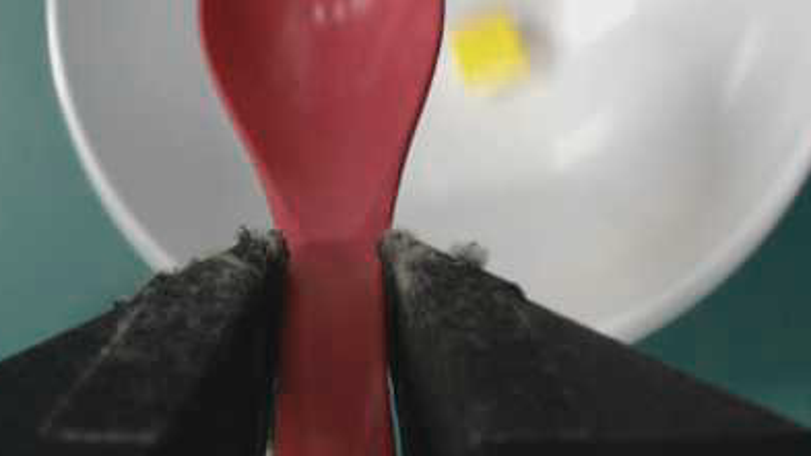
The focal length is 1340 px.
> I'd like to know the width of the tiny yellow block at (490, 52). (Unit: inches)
0.6 in
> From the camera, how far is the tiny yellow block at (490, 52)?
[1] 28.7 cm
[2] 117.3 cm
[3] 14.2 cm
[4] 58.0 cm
1
